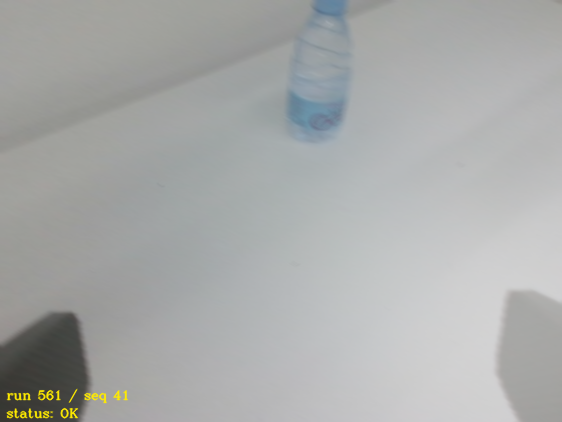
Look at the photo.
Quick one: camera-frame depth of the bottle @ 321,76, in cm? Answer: I'd say 54.2 centimetres.
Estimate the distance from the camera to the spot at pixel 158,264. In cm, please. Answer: The spot at pixel 158,264 sits about 49.2 centimetres away.
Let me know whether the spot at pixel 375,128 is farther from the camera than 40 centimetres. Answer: yes
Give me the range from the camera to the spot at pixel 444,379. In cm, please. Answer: Looks like 43.0 centimetres.
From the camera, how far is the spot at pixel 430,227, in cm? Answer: About 53.2 centimetres from the camera.
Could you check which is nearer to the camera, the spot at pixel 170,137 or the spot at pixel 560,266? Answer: The spot at pixel 560,266 is closer to the camera.
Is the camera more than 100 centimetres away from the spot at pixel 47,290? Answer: no
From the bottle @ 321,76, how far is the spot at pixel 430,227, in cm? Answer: Straight line: 18.8 centimetres.
